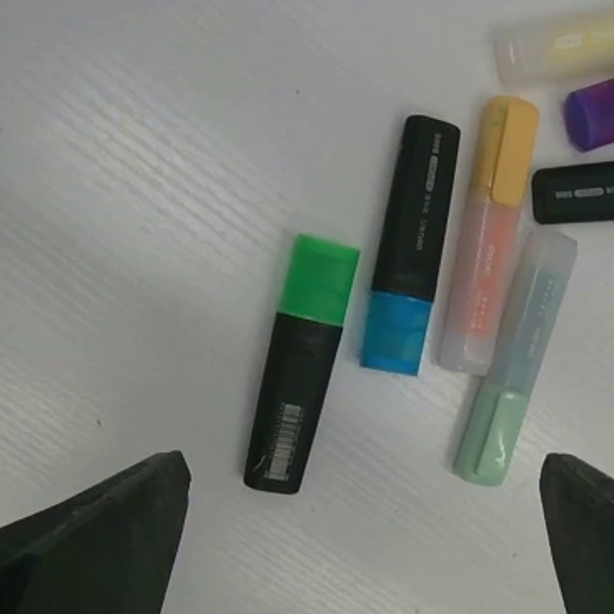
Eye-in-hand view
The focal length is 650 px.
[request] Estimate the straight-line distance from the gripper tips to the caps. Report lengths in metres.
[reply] 0.21m
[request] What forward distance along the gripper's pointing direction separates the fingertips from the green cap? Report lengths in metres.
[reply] 0.11m
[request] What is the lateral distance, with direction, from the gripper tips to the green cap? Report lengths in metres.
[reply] 0.02m to the left
